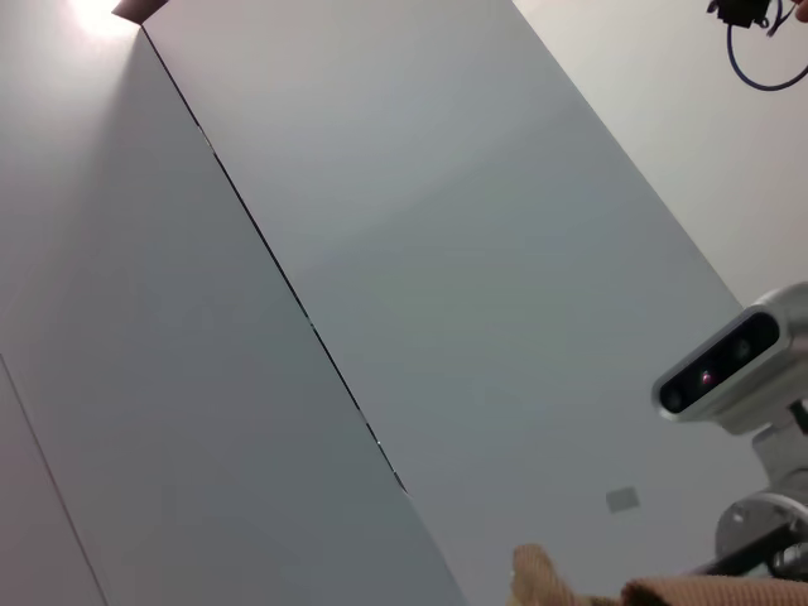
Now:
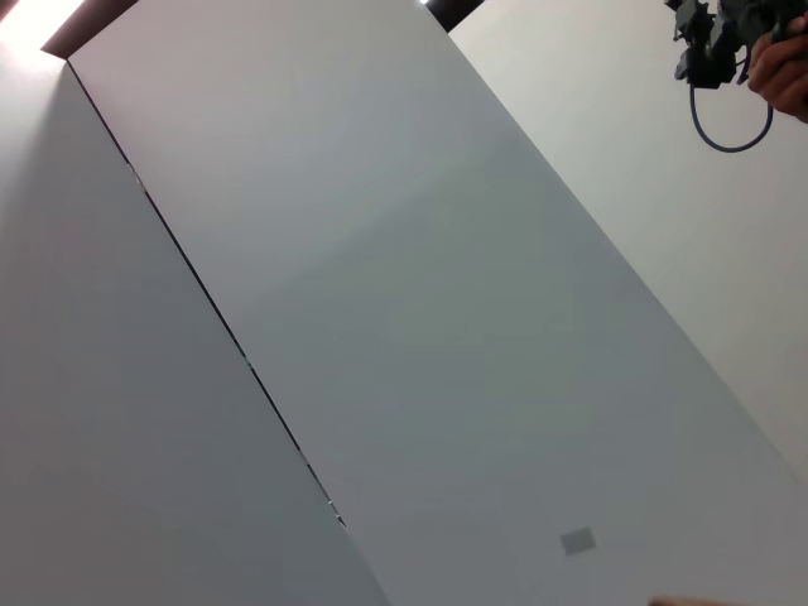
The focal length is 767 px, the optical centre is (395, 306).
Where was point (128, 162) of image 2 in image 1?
[198, 125]
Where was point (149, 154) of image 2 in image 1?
[218, 117]
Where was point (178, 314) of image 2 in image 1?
[244, 272]
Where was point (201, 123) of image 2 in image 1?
[267, 87]
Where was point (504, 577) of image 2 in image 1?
[548, 531]
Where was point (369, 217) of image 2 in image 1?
[427, 181]
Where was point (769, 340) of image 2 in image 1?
out of view
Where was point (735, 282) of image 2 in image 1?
[801, 251]
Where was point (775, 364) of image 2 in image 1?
out of view
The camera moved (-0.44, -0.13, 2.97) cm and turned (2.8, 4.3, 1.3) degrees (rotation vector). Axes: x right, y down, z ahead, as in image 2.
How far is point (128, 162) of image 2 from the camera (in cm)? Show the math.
Match in image 1: (198, 125)
Lens distortion: small
Without the rotation = (198, 125) rotated by (-2.8, -4.3, -1.3) degrees = (134, 166)
Disparity in x = 134 - 128 = 6 px, too small to triangulate
Estimated depth: about 99.6 cm
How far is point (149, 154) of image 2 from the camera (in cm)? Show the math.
Match in image 1: (218, 117)
Lens distortion: small
Without the rotation = (218, 117) rotated by (-2.8, -4.3, -1.3) degrees = (155, 158)
Disparity in x = 155 - 149 = 6 px, too small to triangulate
Estimated depth: about 98.4 cm
